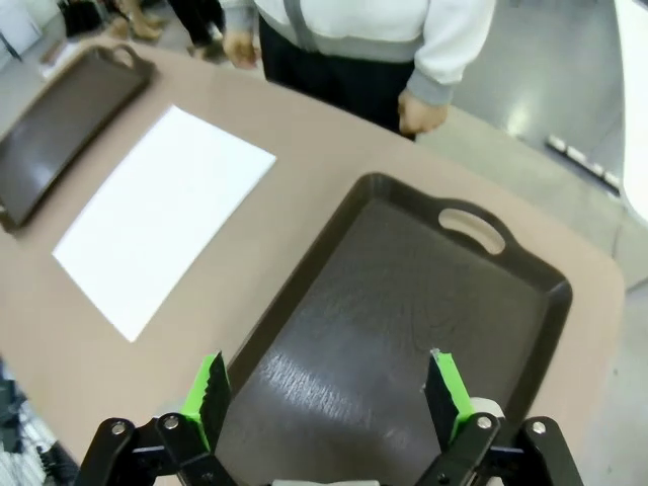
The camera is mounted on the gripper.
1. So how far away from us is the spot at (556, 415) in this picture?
Maybe 32.4 cm.
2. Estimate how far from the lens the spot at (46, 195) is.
47.1 cm or so.
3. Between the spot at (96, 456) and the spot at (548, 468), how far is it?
11.5 cm or so.
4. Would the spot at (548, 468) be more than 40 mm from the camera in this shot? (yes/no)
Yes
